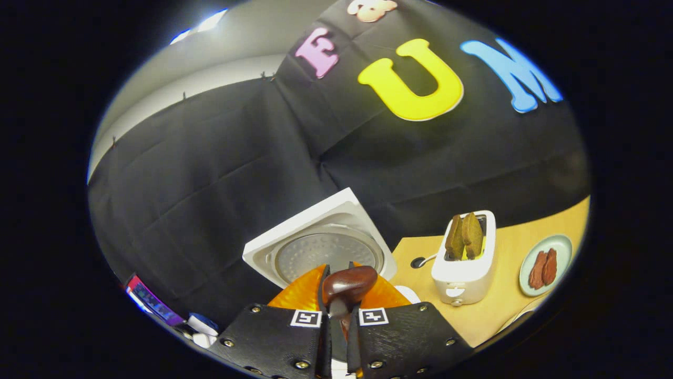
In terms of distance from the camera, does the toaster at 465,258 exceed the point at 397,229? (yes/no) no
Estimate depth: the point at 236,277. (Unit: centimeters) 58.5 centimeters
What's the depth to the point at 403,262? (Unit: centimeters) 50.9 centimeters
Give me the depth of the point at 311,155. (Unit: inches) 31.6 inches
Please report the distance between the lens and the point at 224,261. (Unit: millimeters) 578 millimeters
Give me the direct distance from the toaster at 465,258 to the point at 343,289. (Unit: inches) 11.4 inches
